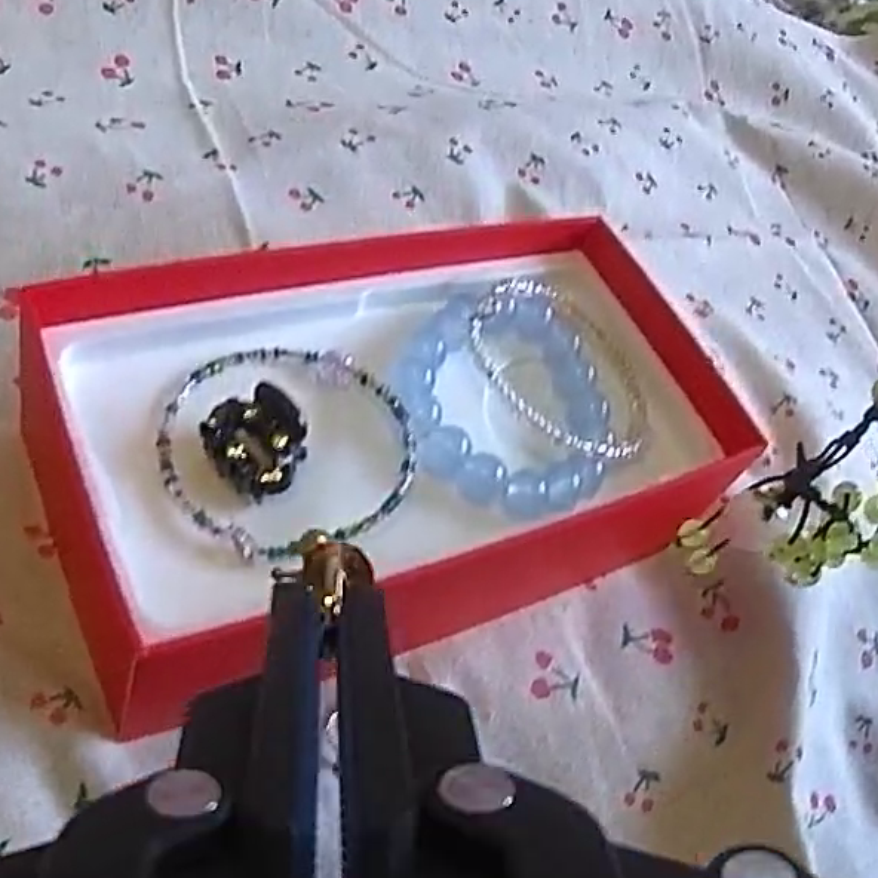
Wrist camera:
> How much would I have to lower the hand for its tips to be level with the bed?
3.3 inches.
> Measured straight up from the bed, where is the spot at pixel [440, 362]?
1.2 inches.
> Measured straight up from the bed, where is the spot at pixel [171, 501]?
1.1 inches.
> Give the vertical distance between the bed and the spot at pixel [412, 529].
1.1 inches.
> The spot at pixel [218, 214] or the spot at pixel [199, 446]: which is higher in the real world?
The spot at pixel [199, 446].
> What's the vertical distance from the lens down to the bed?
8.1 inches.
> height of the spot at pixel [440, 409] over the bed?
1.2 inches.
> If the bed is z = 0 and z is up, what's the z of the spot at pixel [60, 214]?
0.0 inches.
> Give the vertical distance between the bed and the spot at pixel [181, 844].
4.8 inches.
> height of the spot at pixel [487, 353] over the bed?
1.2 inches.
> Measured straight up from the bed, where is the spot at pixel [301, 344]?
1.0 inches.
